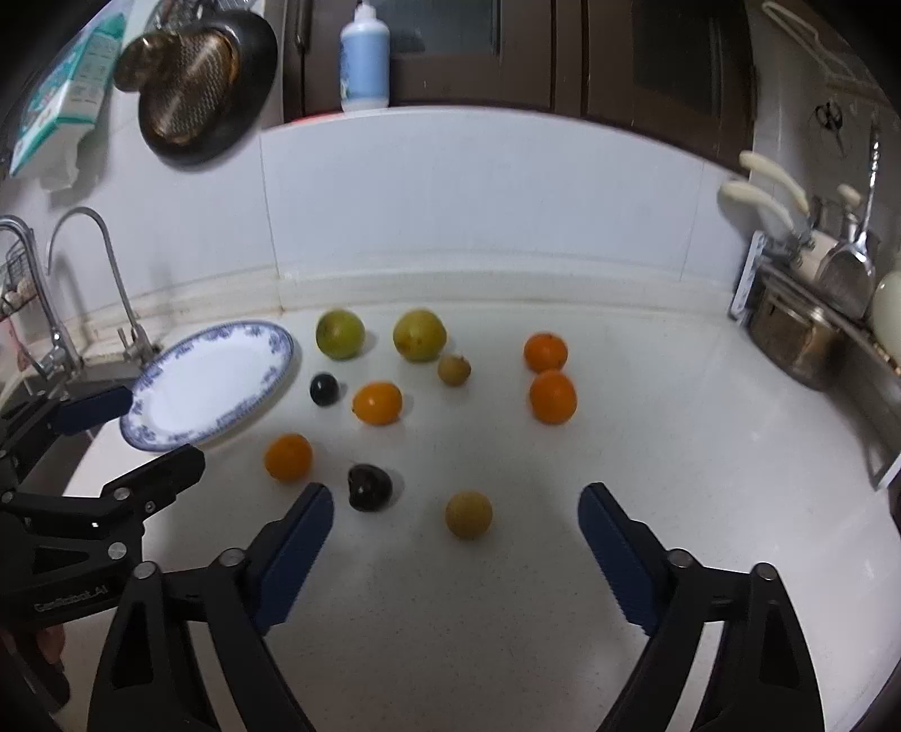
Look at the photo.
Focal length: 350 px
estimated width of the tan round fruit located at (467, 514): 2.6 centimetres
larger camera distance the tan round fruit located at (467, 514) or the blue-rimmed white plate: The blue-rimmed white plate
